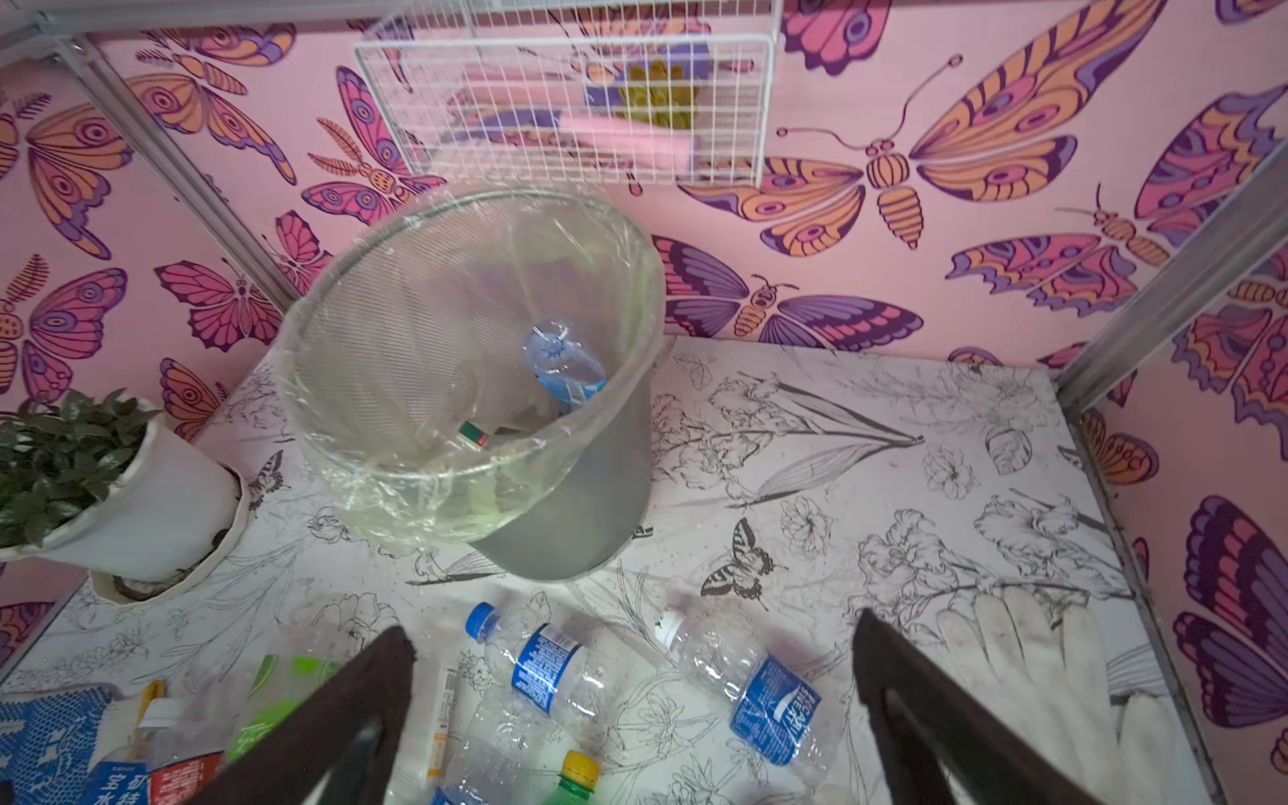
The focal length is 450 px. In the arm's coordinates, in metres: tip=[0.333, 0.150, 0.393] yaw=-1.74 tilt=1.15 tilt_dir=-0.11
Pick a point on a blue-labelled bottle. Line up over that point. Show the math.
Blue-labelled bottle: at (565, 367)
Where the gripper would land: (687, 754)
Gap right in the picture ~ -0.091 m
Gap up in the picture ~ 0.263 m
Picture right, in the arm's axes = (cos(yaw), sin(yaw)) = (cos(-1.74), sin(-1.74)) = (-0.168, -0.986)
Picture up, in the arm's axes = (-sin(yaw), cos(yaw)) = (0.986, -0.168)
Move = gap right * picture right + gap up * picture up = -0.091 * (-0.168, -0.986) + 0.263 * (0.986, -0.168) = (0.275, 0.046) m
New position = tip + move = (0.333, 0.150) + (0.275, 0.046) = (0.608, 0.196) m
Length of the move = sqrt(0.275**2 + 0.046**2) = 0.279 m
Lined up before the move (within 0.02 m)? 0.279 >= 0.02, so no
